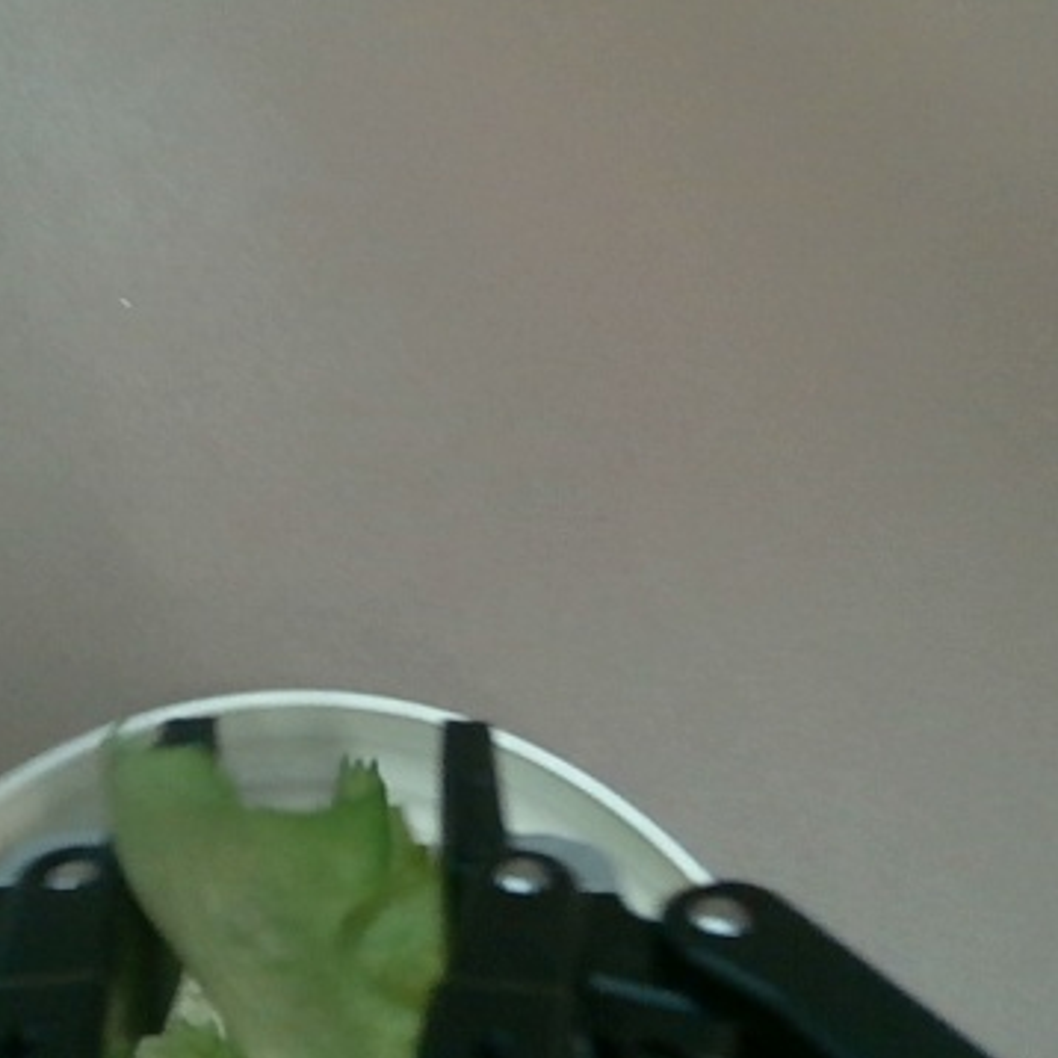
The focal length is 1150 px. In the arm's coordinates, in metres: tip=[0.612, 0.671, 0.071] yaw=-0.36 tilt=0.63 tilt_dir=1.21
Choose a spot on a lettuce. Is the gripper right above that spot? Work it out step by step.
Lettuce: pixel (299, 917)
Spot straight below the gripper: (334, 790)
Gap right in the image ≈ -0.002 m
Gap up in the image ≈ -0.019 m
Image right, in the arm's axes = (cos(yaw), sin(yaw)) = (cos(-0.36), sin(-0.36)) = (0.936, -0.352)
Image up, in the arm's axes = (-sin(yaw), cos(yaw)) = (0.352, 0.936)
Move = gap right × image right + gap up × image up = -0.002 × (0.936, -0.352) + (-0.019) × (0.352, 0.936) = (-0.009, -0.017) m
Target = tip + move = (0.612, 0.671) + (-0.009, -0.017) = (0.603, 0.654) m
Distance to move = √((-0.009)² + (-0.017)²) = 0.019 m
Lined up (within 0.02 m)? 0.019 < 0.02, so yes
